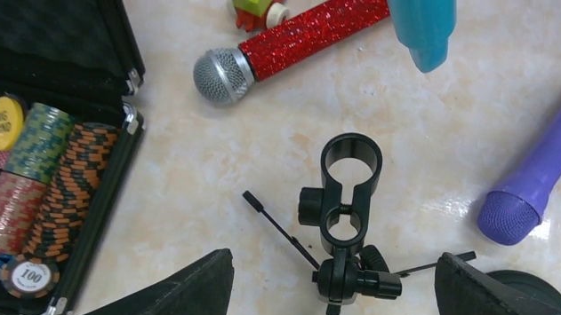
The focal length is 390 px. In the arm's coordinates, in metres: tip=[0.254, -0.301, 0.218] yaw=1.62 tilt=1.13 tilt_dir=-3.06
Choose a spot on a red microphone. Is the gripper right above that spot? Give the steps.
Red microphone: pixel (230, 68)
Going straight down, the gripper lands at: (331, 266)
Gap right in the image: about -0.102 m
Gap up in the image: about 0.194 m
Image right, in the arm's axes = (cos(yaw), sin(yaw)) = (cos(1.62), sin(1.62)) = (-0.049, 0.999)
Image up, in the arm's axes = (-sin(yaw), cos(yaw)) = (-0.999, -0.049)
Move = gap right * image right + gap up * image up = -0.102 * (-0.049, 0.999) + 0.194 * (-0.999, -0.049) = (-0.189, -0.111) m
Goal = tip + move = (0.254, -0.301) + (-0.189, -0.111) = (0.065, -0.412) m
Distance to move = sqrt((-0.189)^2 + (-0.111)^2) = 0.219 m
Lined up (within 0.02 m)? 0.219 >= 0.02, so no
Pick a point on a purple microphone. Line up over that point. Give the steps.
Purple microphone: pixel (510, 216)
Going straight down, the gripper lands at: (331, 266)
Gap right in the image: about 0.135 m
Gap up in the image: about 0.057 m
Image right, in the arm's axes = (cos(yaw), sin(yaw)) = (cos(1.62), sin(1.62)) = (-0.049, 0.999)
Image up, in the arm's axes = (-sin(yaw), cos(yaw)) = (-0.999, -0.049)
Move = gap right * image right + gap up * image up = 0.135 * (-0.049, 0.999) + 0.057 * (-0.999, -0.049) = (-0.064, 0.132) m
Goal = tip + move = (0.254, -0.301) + (-0.064, 0.132) = (0.190, -0.169) m
Distance to move = sqrt((-0.064)^2 + 0.132^2) = 0.147 m
Lined up already (within 0.02 m)? 0.147 >= 0.02, so no
